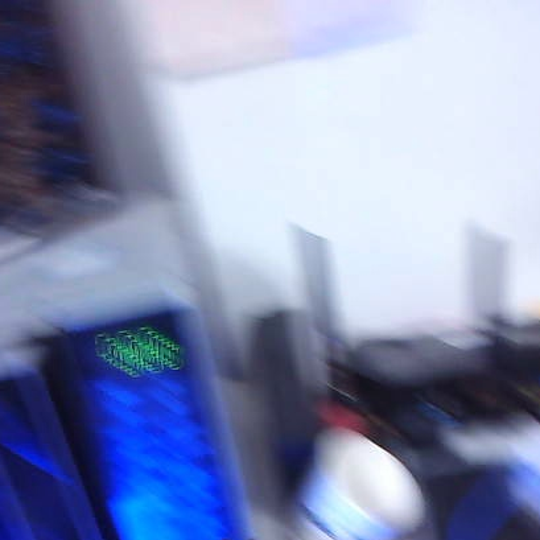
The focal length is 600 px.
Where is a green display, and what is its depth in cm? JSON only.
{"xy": [143, 350], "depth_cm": 35.3}
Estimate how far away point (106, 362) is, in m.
0.352
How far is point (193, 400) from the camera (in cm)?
36.9
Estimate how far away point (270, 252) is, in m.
0.767
